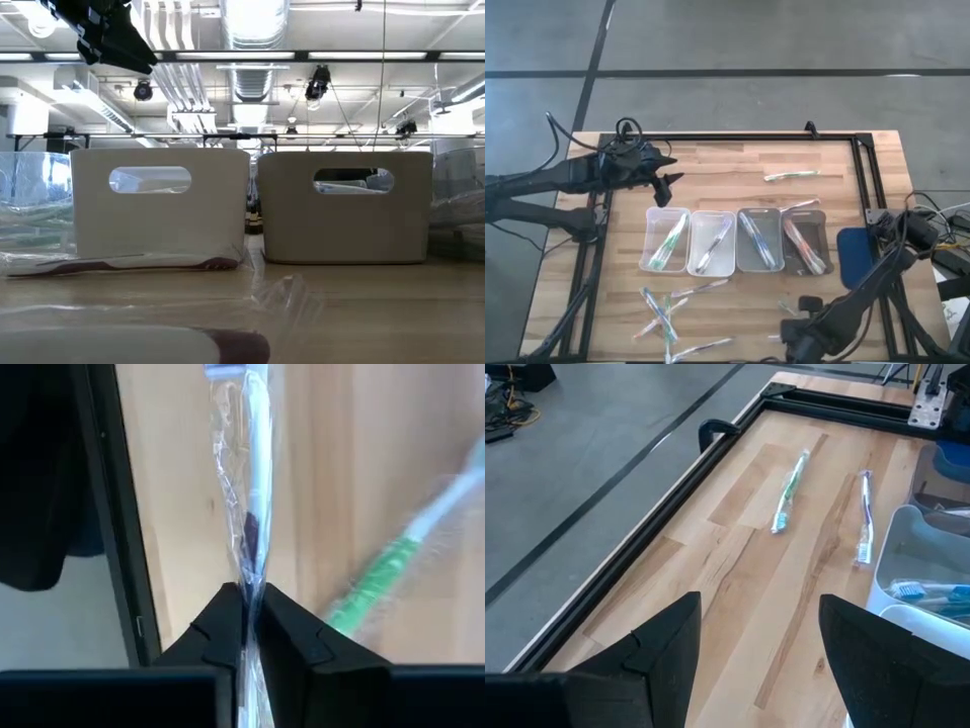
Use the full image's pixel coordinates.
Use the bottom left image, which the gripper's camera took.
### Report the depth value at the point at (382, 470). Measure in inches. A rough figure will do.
5 in.

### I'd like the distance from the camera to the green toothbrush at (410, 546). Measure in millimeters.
142 mm.

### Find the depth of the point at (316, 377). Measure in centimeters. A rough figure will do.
13 cm.

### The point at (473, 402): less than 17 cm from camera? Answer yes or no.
Yes.

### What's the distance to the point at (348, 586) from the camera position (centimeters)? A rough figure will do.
15 cm.

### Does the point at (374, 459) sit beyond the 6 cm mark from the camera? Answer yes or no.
Yes.

